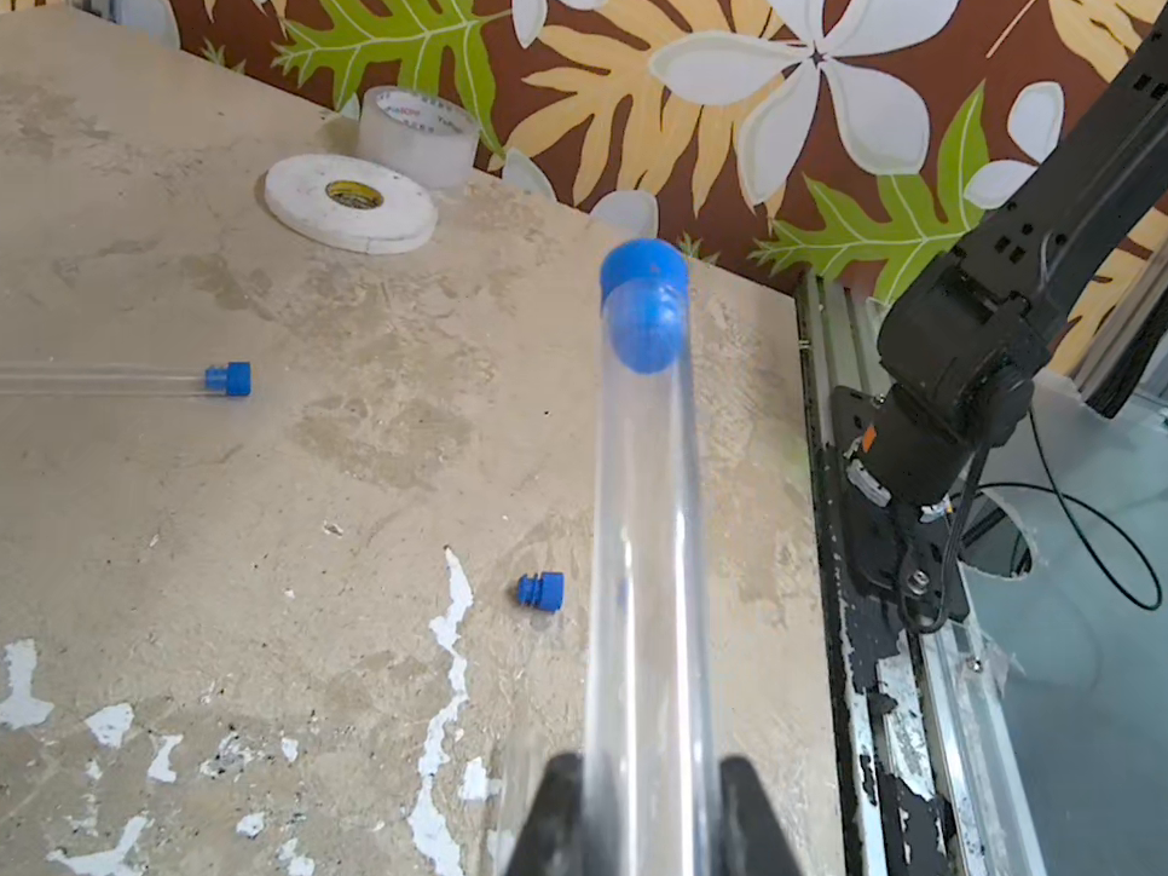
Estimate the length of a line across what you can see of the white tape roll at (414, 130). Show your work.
Physical size ≈ 9.3 cm
Opposite edges: (362, 110), (471, 161)
Apparent size = √((471 − 362)² + (161 − 110)²) = 120 px
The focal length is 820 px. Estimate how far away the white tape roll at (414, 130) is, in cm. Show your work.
Distance from the camera = focal length × physical size ÷ apparent size = 820 × 9.3 ÷ 120 = 63.6 cm
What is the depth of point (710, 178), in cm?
78.1
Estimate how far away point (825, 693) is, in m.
0.40
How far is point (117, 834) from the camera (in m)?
0.26
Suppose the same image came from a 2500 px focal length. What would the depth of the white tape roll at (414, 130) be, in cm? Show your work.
Distance from the camera = focal length × physical size ÷ apparent size = 2500 × 9.3 ÷ 120 = 193.8 cm
